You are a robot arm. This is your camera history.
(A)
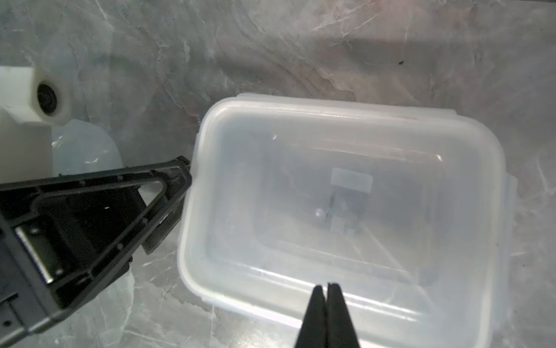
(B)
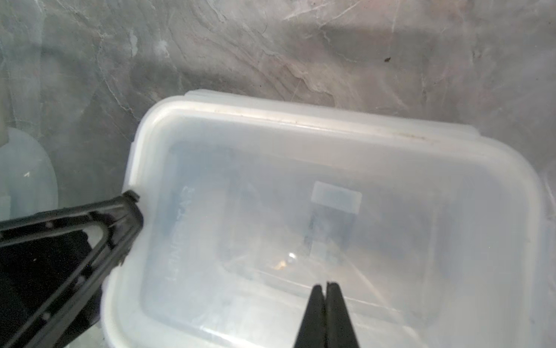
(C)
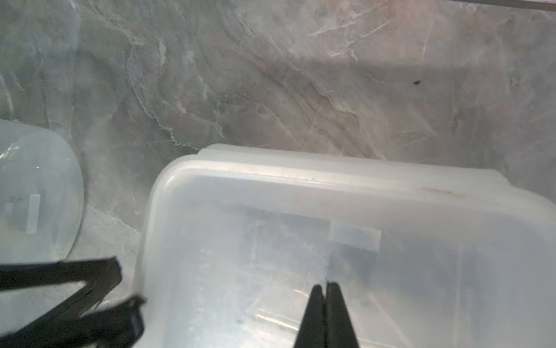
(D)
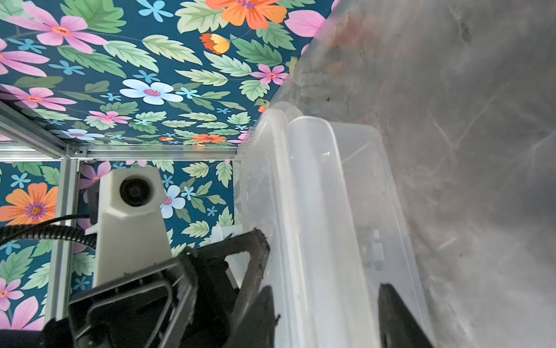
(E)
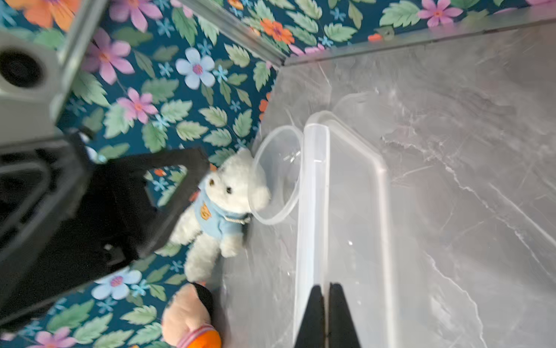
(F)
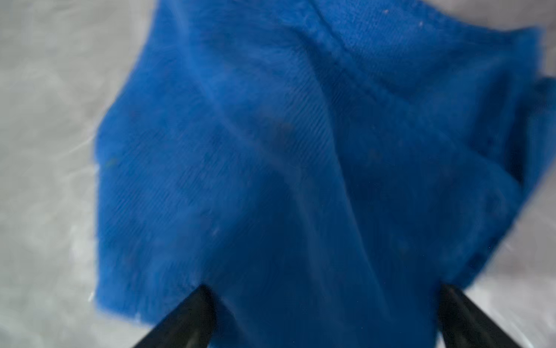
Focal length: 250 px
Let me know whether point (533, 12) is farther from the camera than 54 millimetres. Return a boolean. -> true
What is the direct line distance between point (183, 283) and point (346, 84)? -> Measured in 3D, the distance from point (183, 283) to point (346, 84) is 93 millimetres.
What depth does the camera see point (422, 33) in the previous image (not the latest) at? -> Point (422, 33) in the previous image (not the latest) sits 349 millimetres from the camera.
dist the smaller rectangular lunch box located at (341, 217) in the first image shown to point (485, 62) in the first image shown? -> The straight-line distance between the smaller rectangular lunch box located at (341, 217) in the first image shown and point (485, 62) in the first image shown is 165 millimetres.
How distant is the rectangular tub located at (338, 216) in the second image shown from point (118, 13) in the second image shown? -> Taking depth into account, point (118, 13) in the second image shown and the rectangular tub located at (338, 216) in the second image shown are 257 millimetres apart.
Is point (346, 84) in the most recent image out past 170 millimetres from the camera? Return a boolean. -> false
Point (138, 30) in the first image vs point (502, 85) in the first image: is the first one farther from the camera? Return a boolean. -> true
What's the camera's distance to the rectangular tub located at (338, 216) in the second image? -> The rectangular tub located at (338, 216) in the second image is at a depth of 168 millimetres.
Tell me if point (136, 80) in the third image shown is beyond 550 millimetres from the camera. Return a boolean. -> false
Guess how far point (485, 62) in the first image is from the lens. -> The estimated depth of point (485, 62) in the first image from the camera is 171 millimetres.
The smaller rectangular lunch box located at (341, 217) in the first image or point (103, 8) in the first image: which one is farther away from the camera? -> Between point (103, 8) in the first image and the smaller rectangular lunch box located at (341, 217) in the first image, the one that lies farther from the camera is point (103, 8) in the first image.
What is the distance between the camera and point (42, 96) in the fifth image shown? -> The z-distance from the camera to point (42, 96) in the fifth image shown is 173 millimetres.
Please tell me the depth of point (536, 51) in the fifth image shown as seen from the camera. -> The z-distance from the camera to point (536, 51) in the fifth image shown is 216 millimetres.
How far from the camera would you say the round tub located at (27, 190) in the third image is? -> The round tub located at (27, 190) in the third image is at a depth of 285 millimetres.
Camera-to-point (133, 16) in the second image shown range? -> Relative to the camera, point (133, 16) in the second image shown sits at a depth of 239 millimetres.
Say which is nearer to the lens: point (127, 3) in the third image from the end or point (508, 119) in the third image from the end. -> Of point (127, 3) in the third image from the end and point (508, 119) in the third image from the end, the shallower in depth is point (508, 119) in the third image from the end.
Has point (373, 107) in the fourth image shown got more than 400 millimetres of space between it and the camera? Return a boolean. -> false
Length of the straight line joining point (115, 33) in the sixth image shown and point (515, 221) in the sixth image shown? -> The actual distance between point (115, 33) in the sixth image shown and point (515, 221) in the sixth image shown is close to 170 millimetres.
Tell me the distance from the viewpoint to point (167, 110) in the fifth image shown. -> Point (167, 110) in the fifth image shown sits 647 millimetres from the camera.
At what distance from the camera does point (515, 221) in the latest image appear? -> The z-distance from the camera to point (515, 221) in the latest image is 87 millimetres.
